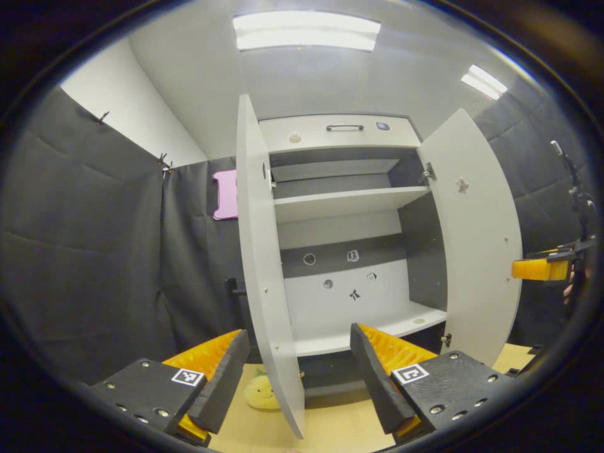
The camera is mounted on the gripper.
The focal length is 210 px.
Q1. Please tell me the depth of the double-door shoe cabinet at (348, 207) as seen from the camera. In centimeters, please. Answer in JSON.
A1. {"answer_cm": 21.0}

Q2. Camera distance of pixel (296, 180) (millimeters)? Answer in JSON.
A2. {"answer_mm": 254}

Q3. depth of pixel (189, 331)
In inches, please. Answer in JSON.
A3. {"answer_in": 9.1}

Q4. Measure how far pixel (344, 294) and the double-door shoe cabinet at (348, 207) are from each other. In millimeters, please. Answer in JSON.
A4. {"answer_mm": 118}

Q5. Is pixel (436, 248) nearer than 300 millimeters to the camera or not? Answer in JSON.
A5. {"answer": true}

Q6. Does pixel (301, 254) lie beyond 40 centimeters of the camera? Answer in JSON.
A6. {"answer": false}

